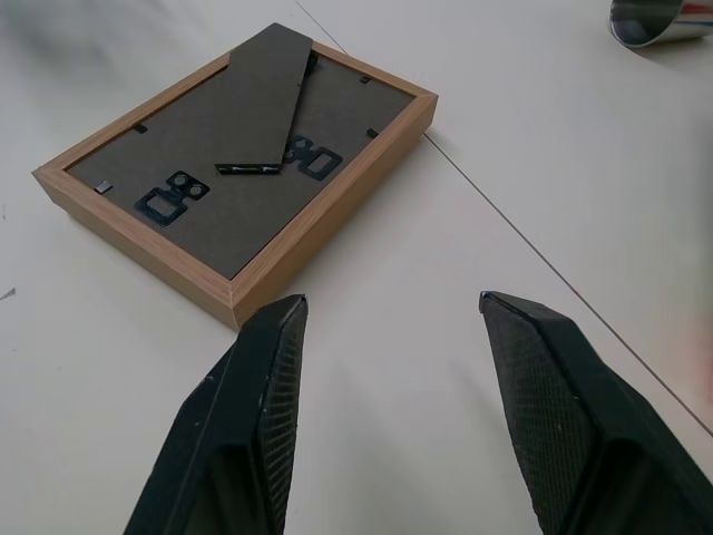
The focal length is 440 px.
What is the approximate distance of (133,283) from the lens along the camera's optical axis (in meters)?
0.192

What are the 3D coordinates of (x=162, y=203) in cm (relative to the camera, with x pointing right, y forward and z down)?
(-8.2, 19.0, -2.8)

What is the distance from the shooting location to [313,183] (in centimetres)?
20.3

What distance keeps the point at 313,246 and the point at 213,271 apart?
0.047 m

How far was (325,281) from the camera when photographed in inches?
7.89

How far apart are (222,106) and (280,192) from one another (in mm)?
67

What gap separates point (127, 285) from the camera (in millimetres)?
192

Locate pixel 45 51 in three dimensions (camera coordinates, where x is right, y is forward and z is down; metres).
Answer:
(-0.197, 0.279, -0.139)

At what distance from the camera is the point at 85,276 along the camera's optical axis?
193mm

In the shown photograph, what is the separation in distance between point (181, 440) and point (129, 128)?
19.8 cm

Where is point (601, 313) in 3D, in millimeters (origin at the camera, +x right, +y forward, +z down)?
(116, 202, 22)

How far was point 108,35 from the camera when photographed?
0.296 metres

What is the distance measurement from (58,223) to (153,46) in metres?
0.156

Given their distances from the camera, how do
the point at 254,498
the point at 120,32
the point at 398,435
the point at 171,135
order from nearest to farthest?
the point at 254,498 → the point at 398,435 → the point at 171,135 → the point at 120,32

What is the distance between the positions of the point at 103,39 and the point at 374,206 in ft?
0.744

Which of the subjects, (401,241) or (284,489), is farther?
(401,241)

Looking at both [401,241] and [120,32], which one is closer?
[401,241]

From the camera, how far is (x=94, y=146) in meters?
0.204

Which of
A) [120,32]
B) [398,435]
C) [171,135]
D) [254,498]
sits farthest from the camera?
[120,32]

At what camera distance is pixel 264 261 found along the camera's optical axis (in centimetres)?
17.6

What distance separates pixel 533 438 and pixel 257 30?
33.0cm

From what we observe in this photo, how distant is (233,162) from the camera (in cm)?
20.7

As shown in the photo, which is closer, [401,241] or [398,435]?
[398,435]
